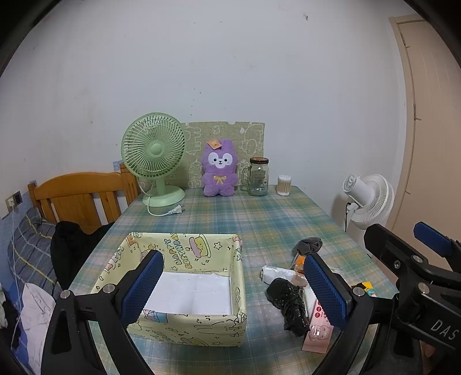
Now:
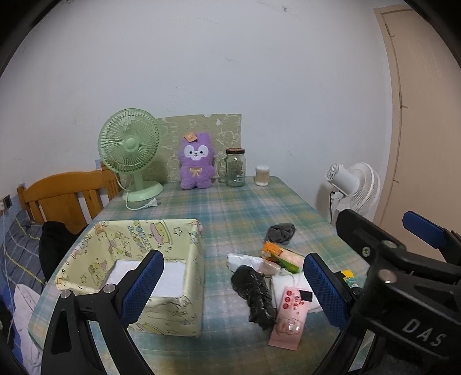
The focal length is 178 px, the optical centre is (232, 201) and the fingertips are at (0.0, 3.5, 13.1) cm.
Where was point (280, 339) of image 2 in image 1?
[312, 344]
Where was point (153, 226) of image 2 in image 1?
[192, 240]
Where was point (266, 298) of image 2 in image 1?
[303, 308]
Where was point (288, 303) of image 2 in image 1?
[320, 312]
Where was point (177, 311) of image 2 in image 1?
[233, 327]
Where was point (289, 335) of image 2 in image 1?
[320, 341]
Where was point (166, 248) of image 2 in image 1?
[204, 261]
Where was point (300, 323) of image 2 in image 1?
[329, 329]
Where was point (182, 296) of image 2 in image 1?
[241, 313]
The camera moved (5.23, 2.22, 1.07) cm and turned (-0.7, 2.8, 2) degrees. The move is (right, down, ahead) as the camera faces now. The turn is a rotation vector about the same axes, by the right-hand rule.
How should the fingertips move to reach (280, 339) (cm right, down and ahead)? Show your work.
Match in image 1: (312, 344)
Lens distortion: too large to triangulate
Estimated depth ≈ 17.4 cm
Right of the camera ≈ 6.2 cm
Down from the camera ≈ 17.8 cm
From the fingertips = (right, down, depth) - fingertips = (6.2, 17.8, 17.4) - (0.0, 3.5, 13.1) = (6.2, 14.3, 4.3) cm
If I closed now, would that point be between the fingertips? no
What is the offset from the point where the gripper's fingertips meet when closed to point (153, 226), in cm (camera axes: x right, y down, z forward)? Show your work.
Match in image 1: (192, 240)
Lens distortion: too large to triangulate
Estimated depth ≈ 27.4 cm
Right of the camera ≈ -13.3 cm
Down from the camera ≈ 4.2 cm
From the fingertips = (right, down, depth) - fingertips = (-13.3, 4.2, 27.4) - (0.0, 3.5, 13.1) = (-13.3, 0.7, 14.3) cm
If I closed now, would that point be between the fingertips? no
